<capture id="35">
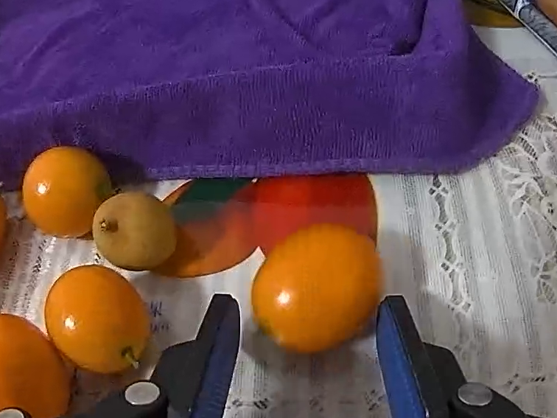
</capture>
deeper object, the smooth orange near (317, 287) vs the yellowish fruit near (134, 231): the yellowish fruit
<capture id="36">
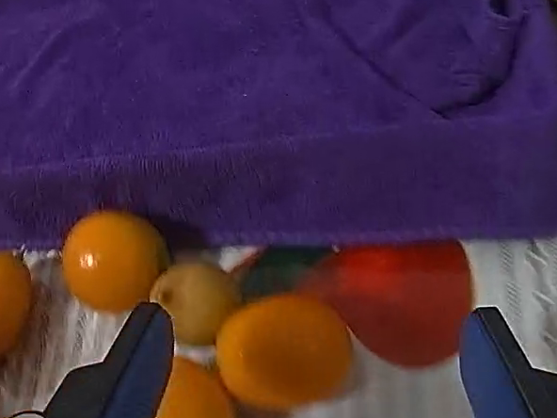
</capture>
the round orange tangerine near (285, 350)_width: 3.6 cm
